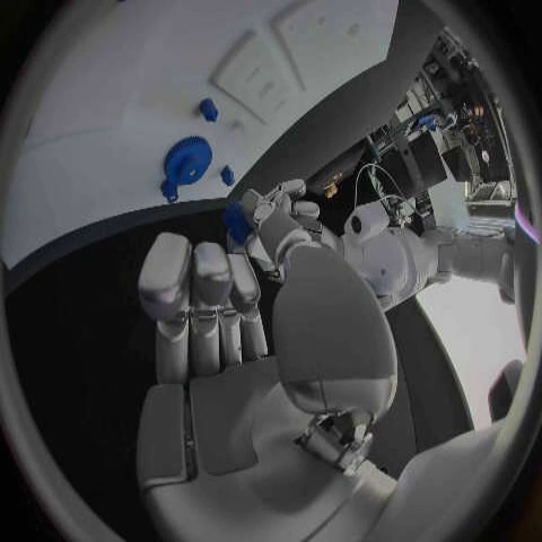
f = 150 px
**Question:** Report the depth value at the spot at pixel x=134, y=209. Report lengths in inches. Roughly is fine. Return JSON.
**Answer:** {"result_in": 6}

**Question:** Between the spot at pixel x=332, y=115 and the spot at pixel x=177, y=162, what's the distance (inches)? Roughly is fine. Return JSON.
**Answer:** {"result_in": 12}

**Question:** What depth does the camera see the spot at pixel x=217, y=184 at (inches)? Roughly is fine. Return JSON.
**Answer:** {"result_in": 10}

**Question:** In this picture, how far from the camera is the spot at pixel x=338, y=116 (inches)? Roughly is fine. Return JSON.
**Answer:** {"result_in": 10}

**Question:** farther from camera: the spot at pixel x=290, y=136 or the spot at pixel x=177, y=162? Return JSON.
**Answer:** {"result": "spot at pixel x=290, y=136"}

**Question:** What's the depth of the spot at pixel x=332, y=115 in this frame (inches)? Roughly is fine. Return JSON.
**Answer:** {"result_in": 9}

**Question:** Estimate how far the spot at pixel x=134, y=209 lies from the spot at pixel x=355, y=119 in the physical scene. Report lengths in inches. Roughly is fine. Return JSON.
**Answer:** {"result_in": 20}

